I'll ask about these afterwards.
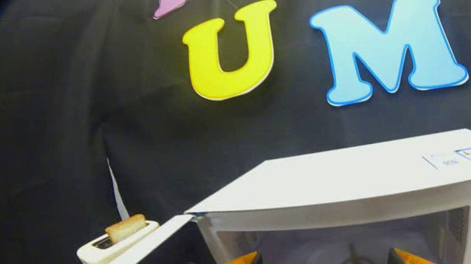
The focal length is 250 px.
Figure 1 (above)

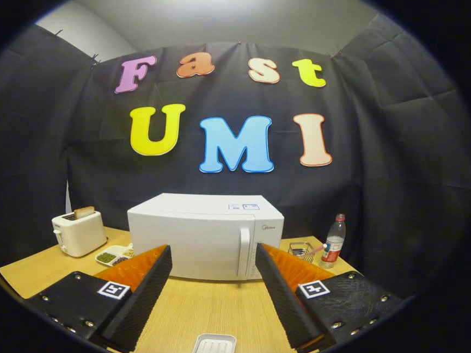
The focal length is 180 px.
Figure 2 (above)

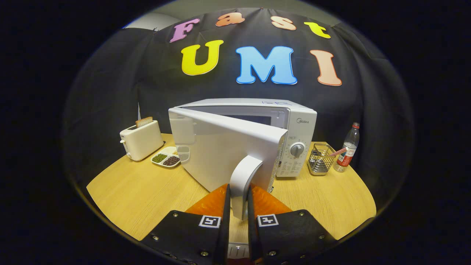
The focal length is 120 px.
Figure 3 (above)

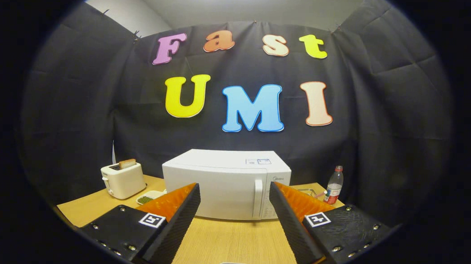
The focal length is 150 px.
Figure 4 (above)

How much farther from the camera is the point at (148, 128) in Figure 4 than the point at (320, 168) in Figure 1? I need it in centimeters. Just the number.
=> 53.8
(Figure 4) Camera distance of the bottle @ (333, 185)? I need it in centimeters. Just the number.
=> 40.3
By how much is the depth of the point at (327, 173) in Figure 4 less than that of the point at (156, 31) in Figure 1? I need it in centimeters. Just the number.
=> 13.9
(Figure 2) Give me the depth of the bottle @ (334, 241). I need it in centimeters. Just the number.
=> 44.2
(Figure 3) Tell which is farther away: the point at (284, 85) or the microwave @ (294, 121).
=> point at (284, 85)
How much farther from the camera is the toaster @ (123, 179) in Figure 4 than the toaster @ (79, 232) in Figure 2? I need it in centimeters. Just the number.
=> 5.9
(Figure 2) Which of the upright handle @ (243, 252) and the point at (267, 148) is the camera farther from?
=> point at (267, 148)
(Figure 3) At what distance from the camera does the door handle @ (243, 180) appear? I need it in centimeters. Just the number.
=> 11.2
